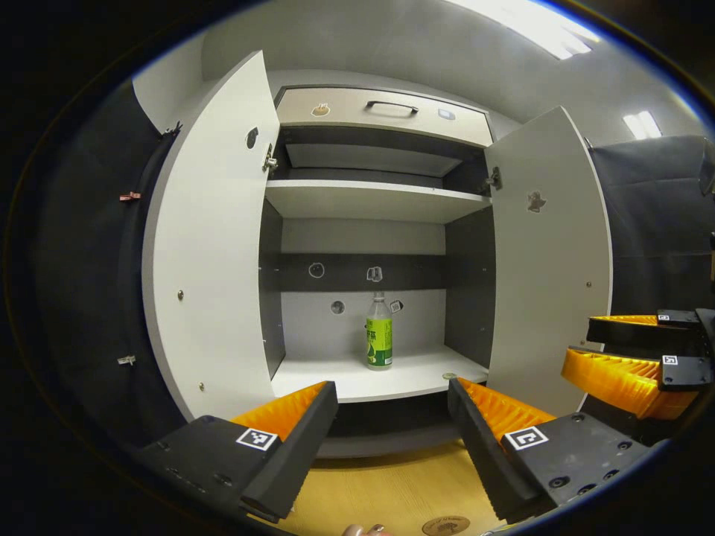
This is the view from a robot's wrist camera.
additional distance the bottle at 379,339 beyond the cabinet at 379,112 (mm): 122
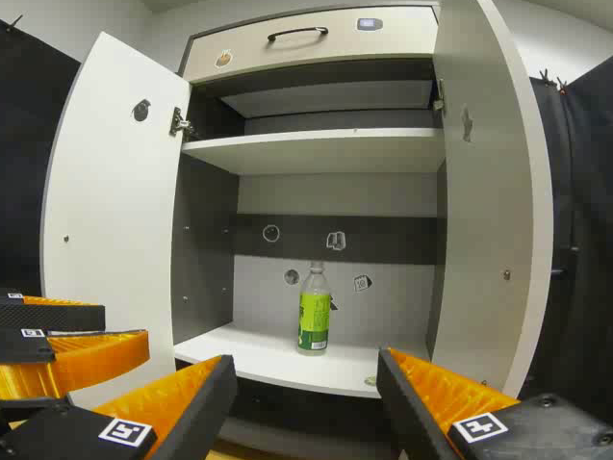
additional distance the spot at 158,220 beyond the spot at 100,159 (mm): 131
